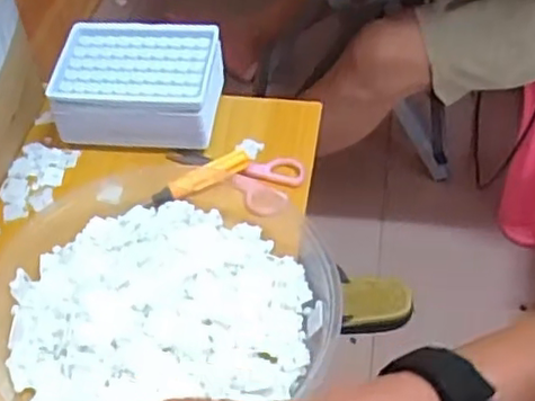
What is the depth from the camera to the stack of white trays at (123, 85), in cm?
61.5
